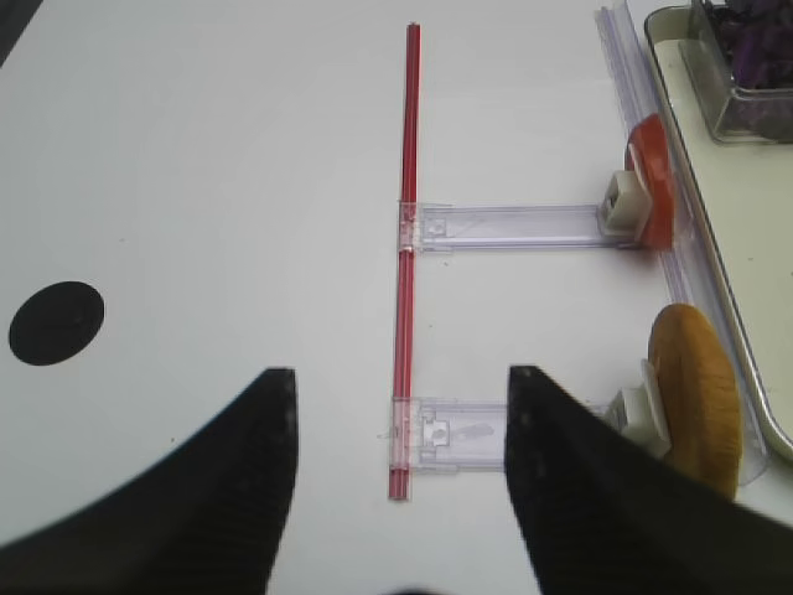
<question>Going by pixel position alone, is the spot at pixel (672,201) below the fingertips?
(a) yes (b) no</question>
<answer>(b) no</answer>
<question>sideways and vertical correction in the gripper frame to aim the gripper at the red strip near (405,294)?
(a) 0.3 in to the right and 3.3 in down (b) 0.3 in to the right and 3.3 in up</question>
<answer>(a) 0.3 in to the right and 3.3 in down</answer>
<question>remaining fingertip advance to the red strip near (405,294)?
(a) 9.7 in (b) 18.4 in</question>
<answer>(a) 9.7 in</answer>
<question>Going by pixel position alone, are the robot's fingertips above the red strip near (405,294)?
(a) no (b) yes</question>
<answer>(a) no</answer>
